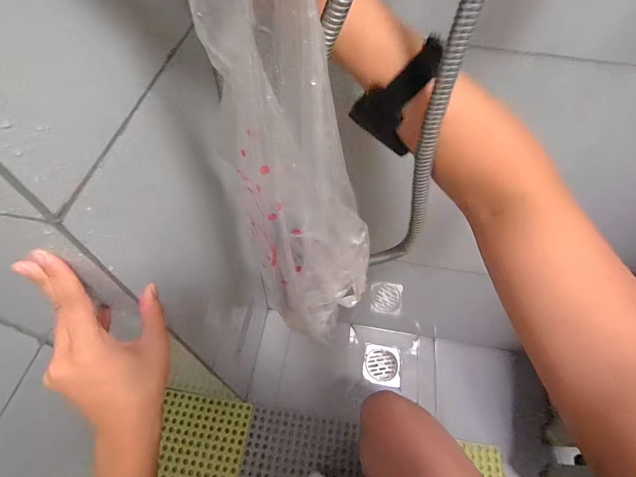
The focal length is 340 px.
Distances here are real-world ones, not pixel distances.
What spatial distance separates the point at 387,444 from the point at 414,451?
0.044 m

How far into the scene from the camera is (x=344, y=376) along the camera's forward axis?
0.904 meters

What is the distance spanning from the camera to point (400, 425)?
592 mm

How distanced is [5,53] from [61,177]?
0.212 ft

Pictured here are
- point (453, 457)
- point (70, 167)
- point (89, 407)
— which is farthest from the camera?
point (453, 457)

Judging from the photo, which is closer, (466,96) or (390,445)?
(466,96)

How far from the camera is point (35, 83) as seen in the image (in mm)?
174

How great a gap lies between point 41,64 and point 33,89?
13 millimetres

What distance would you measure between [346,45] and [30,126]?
0.205 metres

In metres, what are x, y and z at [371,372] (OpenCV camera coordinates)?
(0.141, 0.355, 0.911)

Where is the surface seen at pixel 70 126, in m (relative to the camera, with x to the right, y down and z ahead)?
(-0.143, -0.065, 0.199)

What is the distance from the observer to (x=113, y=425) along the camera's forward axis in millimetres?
258

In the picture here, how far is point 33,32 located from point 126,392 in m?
0.235

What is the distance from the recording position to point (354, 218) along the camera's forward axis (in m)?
0.223

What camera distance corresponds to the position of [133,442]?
0.864 ft

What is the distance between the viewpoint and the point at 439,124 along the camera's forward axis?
9.73 inches

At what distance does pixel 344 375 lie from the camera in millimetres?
907

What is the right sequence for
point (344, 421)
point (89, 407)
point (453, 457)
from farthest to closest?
point (344, 421) → point (453, 457) → point (89, 407)

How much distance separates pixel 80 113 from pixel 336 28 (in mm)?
159

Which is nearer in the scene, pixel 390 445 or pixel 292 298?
pixel 292 298

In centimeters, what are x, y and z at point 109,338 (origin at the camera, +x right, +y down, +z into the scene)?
(-15.6, 7.4, 25.7)

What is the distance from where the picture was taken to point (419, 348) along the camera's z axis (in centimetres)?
93.1

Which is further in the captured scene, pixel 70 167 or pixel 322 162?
pixel 70 167
